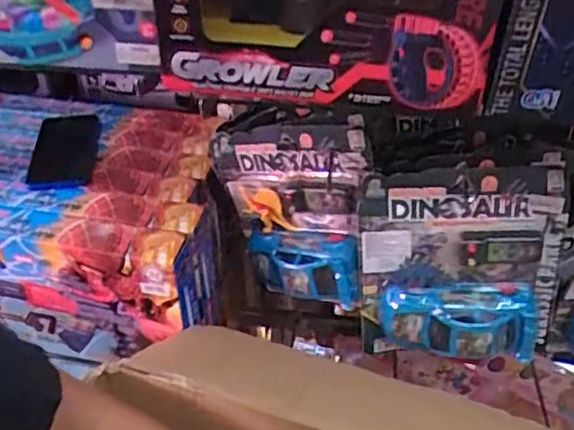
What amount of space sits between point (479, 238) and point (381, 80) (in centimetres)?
22.1

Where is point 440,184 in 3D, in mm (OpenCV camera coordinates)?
(150, -30, 603)

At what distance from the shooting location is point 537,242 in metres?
0.59

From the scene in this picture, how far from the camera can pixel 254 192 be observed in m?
0.70

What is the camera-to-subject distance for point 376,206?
2.043ft

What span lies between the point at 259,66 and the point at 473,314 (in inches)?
12.86

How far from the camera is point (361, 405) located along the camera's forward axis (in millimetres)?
602

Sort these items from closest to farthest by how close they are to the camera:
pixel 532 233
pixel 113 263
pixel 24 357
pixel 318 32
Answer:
pixel 24 357 < pixel 318 32 < pixel 532 233 < pixel 113 263

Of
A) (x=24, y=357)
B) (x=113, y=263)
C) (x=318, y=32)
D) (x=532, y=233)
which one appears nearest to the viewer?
(x=24, y=357)

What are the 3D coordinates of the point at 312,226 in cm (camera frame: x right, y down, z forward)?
(2.8, 1.3, 68.1)

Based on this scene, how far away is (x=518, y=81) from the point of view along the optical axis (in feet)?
1.49

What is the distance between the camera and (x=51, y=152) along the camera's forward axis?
3.109 feet

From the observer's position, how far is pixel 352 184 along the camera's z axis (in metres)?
0.62

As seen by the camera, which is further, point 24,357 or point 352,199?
point 352,199

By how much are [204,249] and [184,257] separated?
63 mm

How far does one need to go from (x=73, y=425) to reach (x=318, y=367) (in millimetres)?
301

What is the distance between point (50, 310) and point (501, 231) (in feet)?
1.70

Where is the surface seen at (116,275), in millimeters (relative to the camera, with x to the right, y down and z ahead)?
(-184, 65, 664)

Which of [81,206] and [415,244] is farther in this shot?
[81,206]

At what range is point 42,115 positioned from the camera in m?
0.86

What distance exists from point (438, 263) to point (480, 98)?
0.21 meters

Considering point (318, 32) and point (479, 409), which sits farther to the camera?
point (479, 409)

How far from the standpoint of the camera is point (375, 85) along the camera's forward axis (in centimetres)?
46.8
